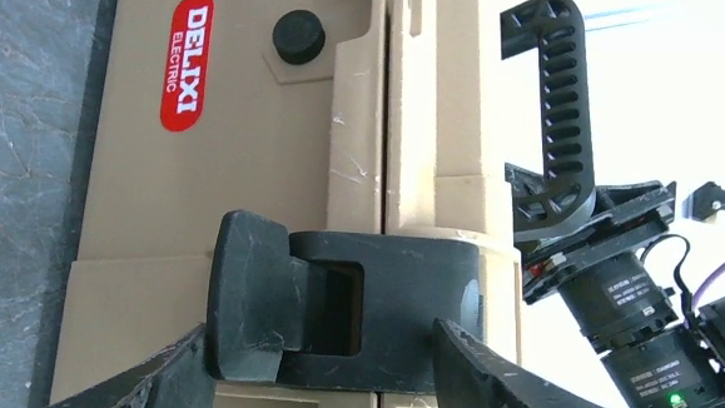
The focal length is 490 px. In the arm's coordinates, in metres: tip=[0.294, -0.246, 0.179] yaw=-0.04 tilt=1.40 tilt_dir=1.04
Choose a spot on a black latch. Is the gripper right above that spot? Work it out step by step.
Black latch: pixel (343, 303)
Spot straight below the gripper: (290, 338)
Offset right in the picture ≈ 0.016 m
Offset up in the picture ≈ 0.012 m
Picture right, in the arm's axes = (cos(yaw), sin(yaw)) = (cos(-0.04), sin(-0.04)) = (0.999, -0.040)
Picture up, in the arm's axes = (-sin(yaw), cos(yaw)) = (0.040, 0.999)
Move = offset right × picture right + offset up × picture up = 0.016 × (0.999, -0.040) + 0.012 × (0.040, 0.999) = (0.016, 0.011) m
Target = tip + move = (0.294, -0.246) + (0.016, 0.011) = (0.310, -0.235) m
Distance to move = √(0.016² + 0.011²) = 0.019 m
Lined up (within 0.02 m)? 0.019 < 0.02, so yes
